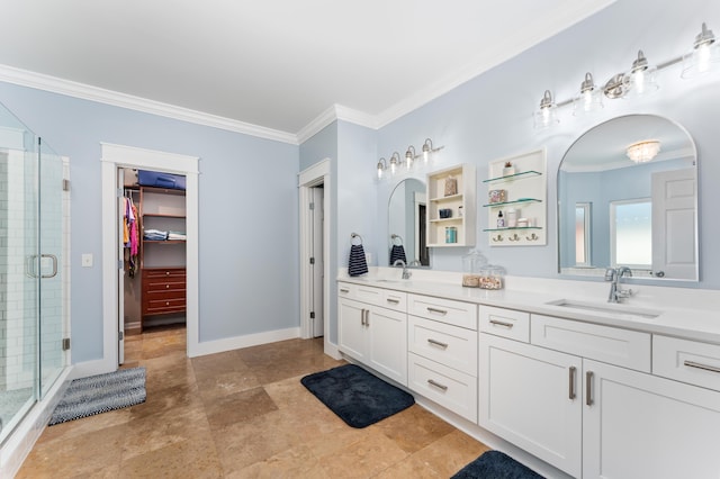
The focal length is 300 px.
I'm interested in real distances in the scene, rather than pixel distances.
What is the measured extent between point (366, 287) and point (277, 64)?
2075mm

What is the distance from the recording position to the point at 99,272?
116 inches

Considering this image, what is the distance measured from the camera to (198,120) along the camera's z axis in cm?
347

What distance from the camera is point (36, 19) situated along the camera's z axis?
2037mm

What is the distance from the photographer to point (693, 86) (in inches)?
59.1

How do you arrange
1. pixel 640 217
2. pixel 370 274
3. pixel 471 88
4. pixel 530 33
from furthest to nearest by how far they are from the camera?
pixel 370 274 → pixel 471 88 → pixel 530 33 → pixel 640 217

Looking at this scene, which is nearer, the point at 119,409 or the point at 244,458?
the point at 244,458

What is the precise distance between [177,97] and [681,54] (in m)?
3.84

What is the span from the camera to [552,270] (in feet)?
6.63

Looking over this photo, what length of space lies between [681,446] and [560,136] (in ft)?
5.54

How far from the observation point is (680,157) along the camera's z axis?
5.08ft

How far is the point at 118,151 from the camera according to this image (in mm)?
3049

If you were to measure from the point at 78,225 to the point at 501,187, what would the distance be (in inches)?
149

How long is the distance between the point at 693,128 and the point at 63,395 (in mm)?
4568

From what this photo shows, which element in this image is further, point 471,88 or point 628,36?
point 471,88

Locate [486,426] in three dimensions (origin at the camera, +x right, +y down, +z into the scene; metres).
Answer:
(0.75, 1.11, 1.80)

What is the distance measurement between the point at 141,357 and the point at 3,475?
6.39ft

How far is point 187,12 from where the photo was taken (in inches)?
77.9

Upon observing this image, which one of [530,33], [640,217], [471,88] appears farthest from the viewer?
[471,88]

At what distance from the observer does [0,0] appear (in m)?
1.87

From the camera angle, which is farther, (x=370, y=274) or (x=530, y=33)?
(x=370, y=274)

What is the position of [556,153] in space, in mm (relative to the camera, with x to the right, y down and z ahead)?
(1301, -571, 2021)

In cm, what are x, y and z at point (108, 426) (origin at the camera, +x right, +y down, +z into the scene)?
(-172, 128, 208)
